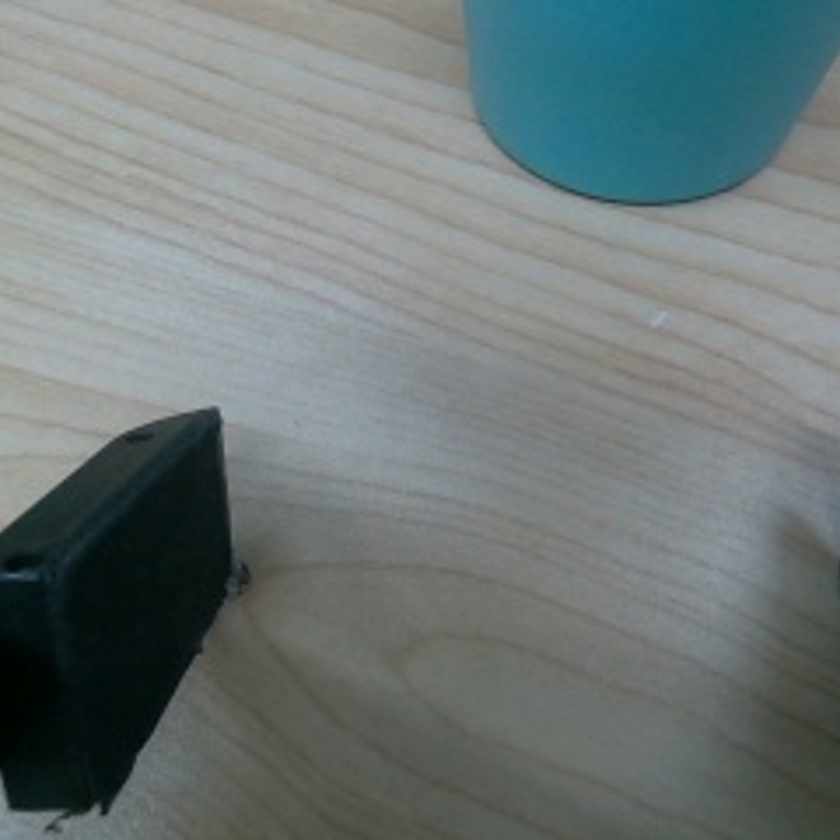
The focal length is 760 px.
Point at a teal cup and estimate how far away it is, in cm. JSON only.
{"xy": [659, 89], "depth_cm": 10.6}
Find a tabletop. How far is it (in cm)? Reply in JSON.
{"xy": [246, 264], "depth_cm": 12.4}
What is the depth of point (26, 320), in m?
0.119
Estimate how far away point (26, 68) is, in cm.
14.7
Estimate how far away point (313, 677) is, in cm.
9.4
